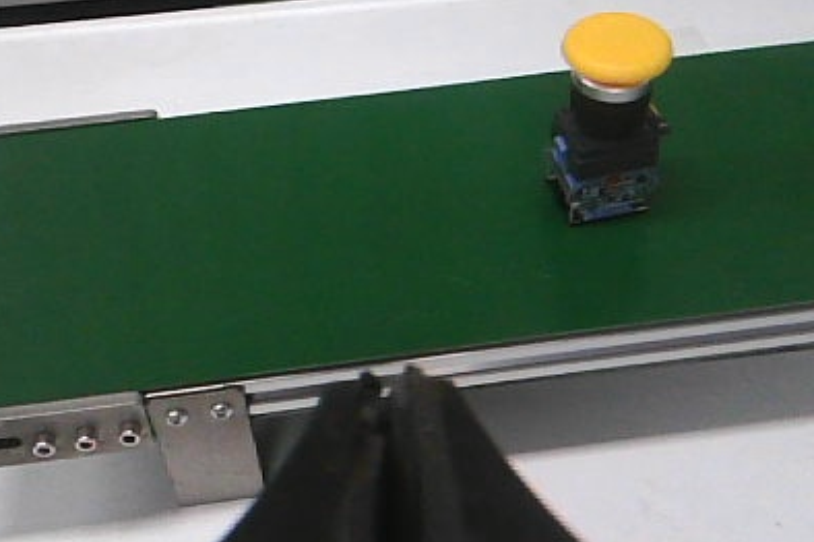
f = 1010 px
> If the camera panned left, would the yellow-capped button at (614,48)'s distance from the centre of the view grow?
Yes.
> Which side, left or right, should the arm veer to deliberately nudge the yellow-capped button at (614,48)?
Right.
